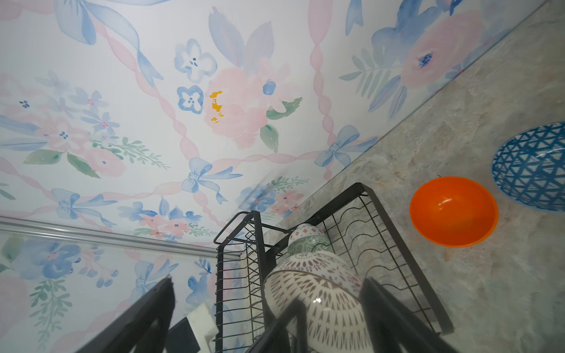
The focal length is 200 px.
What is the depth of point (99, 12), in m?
0.310
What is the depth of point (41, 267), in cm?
58.7
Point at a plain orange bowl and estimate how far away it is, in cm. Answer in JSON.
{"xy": [454, 210], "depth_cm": 34.9}
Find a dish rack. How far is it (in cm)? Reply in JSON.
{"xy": [354, 219], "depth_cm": 50.6}
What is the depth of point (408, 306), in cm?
37.0
